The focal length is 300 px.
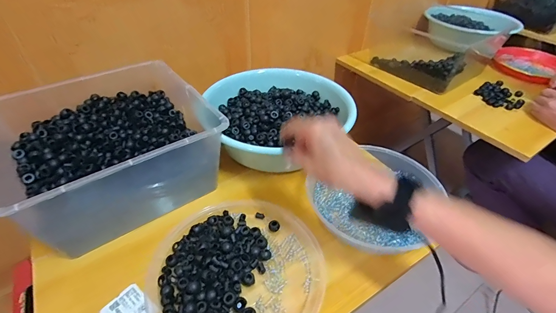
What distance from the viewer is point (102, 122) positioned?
1.818 feet

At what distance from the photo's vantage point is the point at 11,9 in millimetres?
502

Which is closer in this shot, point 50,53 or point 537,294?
point 537,294

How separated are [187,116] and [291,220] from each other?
28.3cm

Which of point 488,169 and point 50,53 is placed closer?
point 50,53

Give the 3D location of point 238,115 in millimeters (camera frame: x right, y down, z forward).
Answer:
(-78, -81, 596)

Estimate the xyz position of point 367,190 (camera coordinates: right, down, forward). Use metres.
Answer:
(0.095, 0.036, 0.318)

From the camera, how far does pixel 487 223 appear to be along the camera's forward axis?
280mm

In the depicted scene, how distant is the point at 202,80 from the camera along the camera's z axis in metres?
0.73

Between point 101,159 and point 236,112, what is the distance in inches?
10.06

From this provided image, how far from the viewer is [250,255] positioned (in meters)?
0.43

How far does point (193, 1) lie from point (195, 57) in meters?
0.12

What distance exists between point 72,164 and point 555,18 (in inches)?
64.28

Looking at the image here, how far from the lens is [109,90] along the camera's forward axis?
23.84 inches

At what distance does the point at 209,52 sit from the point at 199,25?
6.5 centimetres

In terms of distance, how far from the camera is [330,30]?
90.2 cm

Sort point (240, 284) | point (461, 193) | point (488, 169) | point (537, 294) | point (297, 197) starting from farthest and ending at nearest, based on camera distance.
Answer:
point (461, 193), point (488, 169), point (297, 197), point (240, 284), point (537, 294)

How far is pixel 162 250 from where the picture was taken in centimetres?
43.3

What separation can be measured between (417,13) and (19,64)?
1.12 metres

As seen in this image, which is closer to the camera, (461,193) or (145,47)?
(145,47)

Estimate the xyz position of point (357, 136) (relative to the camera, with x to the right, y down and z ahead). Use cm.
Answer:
(31.4, -7.9, 118.0)

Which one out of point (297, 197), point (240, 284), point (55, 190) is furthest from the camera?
point (297, 197)

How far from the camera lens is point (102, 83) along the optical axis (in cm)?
61.1
